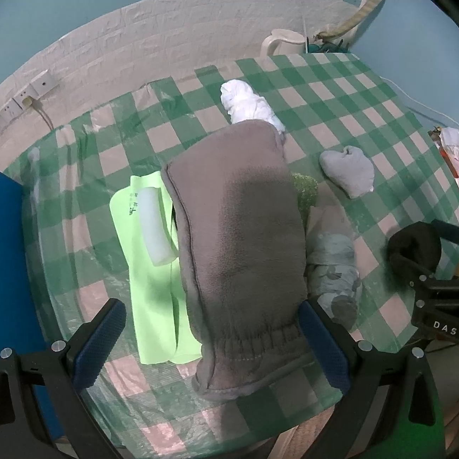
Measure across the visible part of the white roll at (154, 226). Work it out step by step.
Actual size ≈ 2.1 cm
Opposite edges: (141, 230), (164, 223)
Apparent size = √((164 − 141)² + (230 − 223)²) = 24 px
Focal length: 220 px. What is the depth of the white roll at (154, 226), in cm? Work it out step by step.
Distance = focal length × actual size ÷ apparent size = 220 × 2.1 ÷ 24 = 19.2 cm
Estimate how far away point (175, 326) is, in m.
0.163
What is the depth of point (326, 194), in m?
0.198
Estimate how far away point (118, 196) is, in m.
0.195
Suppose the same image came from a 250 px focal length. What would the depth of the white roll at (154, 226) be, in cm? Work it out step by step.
Distance = focal length × actual size ÷ apparent size = 250 × 2.1 ÷ 24 = 21.9 cm
